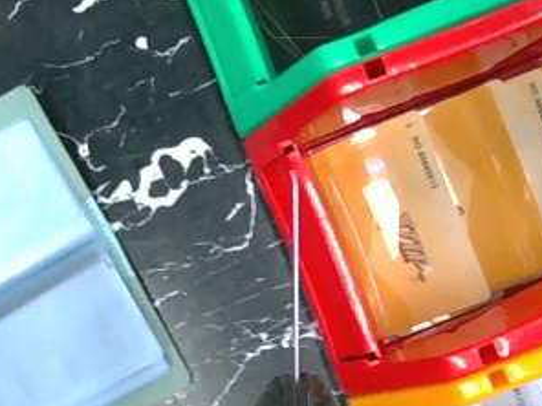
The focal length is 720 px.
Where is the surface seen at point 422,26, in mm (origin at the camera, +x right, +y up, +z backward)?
(55, 63, -267)

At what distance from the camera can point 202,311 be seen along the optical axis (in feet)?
1.124

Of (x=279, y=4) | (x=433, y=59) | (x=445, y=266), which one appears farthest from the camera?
(x=279, y=4)

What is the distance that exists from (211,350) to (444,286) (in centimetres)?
11.4

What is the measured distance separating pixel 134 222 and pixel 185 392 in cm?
8.5

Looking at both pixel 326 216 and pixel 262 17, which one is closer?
pixel 326 216

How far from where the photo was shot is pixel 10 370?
1.099 feet

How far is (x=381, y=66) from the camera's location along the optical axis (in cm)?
26.8

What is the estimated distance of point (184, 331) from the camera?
342 millimetres

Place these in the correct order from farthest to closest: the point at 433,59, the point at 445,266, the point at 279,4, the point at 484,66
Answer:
the point at 279,4 > the point at 445,266 > the point at 484,66 > the point at 433,59

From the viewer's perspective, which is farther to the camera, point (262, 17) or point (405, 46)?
point (262, 17)

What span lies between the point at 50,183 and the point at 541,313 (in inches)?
8.74

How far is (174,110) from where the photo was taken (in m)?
0.352

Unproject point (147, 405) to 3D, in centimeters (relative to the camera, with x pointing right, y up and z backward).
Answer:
(-5.9, -9.6, -33.6)

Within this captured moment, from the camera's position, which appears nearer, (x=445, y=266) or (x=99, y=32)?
(x=445, y=266)

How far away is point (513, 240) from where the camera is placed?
31.7cm

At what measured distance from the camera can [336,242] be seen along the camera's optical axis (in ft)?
0.975

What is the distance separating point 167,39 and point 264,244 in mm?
107

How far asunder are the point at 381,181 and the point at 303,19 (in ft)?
0.272

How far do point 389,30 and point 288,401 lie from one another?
0.179 m

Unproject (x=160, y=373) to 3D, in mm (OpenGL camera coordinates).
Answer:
(-52, -80, -331)

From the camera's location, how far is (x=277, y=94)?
292 mm

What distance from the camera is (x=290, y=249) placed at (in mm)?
317
